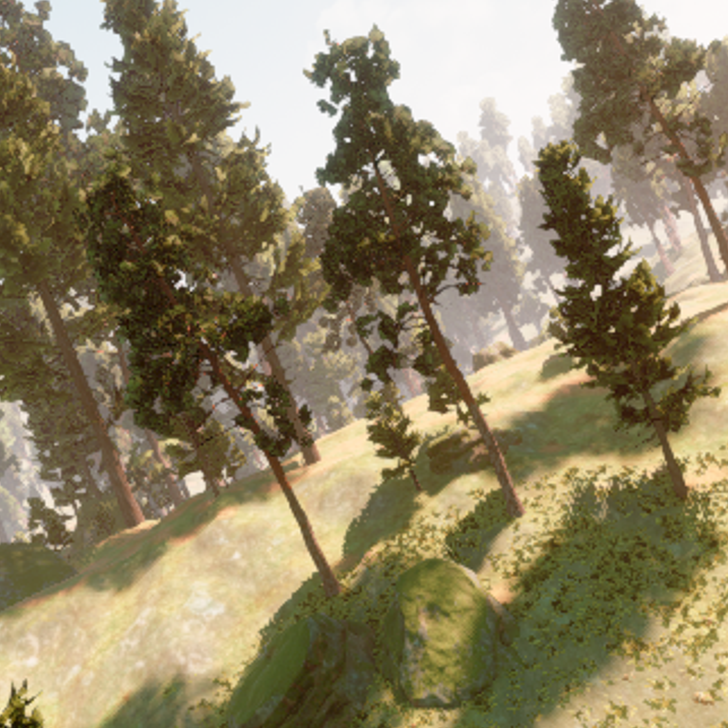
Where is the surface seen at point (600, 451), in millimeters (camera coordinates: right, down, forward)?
(12192, 4674, 39904)

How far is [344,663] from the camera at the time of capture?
31260 mm

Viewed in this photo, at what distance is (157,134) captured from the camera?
2233 inches

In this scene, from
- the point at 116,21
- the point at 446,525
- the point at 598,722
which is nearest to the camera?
the point at 598,722

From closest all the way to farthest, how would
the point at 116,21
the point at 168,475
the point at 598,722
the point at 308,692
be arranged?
the point at 598,722 < the point at 308,692 < the point at 116,21 < the point at 168,475

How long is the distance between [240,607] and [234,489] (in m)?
12.6

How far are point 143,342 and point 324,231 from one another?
42063mm

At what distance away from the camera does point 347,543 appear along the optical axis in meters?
41.7

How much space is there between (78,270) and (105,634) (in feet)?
94.3

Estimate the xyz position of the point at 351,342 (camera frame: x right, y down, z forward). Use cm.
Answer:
(-161, -199, 7025)

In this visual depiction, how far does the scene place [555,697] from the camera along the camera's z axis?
27.5 metres

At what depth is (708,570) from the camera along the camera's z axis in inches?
1172

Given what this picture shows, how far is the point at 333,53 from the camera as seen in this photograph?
3456 centimetres

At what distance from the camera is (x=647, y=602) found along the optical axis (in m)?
29.4

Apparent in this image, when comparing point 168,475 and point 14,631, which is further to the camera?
point 168,475

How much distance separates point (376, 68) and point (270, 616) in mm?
28389

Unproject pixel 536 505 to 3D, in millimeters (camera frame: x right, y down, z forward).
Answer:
(8271, 7025, 36729)

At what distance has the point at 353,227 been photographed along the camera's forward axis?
108 ft

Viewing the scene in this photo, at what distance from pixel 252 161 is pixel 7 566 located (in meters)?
35.3

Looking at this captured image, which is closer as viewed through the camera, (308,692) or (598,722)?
(598,722)

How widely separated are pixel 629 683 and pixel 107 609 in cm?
2989

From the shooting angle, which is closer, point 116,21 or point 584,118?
point 584,118

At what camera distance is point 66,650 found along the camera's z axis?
4031cm
